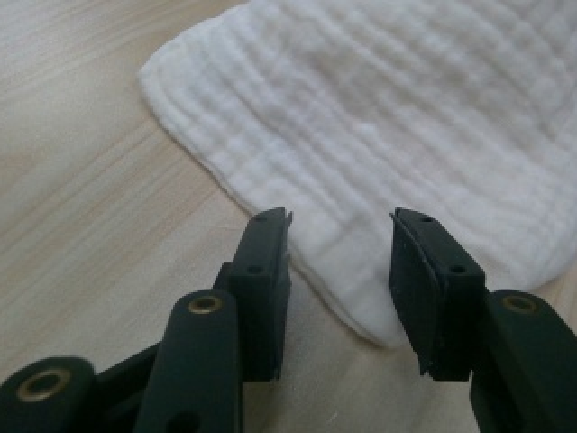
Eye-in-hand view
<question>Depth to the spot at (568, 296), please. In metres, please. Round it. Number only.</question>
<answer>0.12</answer>
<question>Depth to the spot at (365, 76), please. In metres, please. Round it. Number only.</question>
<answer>0.15</answer>
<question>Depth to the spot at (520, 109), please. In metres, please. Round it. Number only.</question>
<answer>0.15</answer>
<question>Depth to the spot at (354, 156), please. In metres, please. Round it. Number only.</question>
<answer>0.13</answer>
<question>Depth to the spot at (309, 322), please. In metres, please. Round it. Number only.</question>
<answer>0.11</answer>
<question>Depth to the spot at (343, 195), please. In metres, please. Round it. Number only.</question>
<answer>0.12</answer>
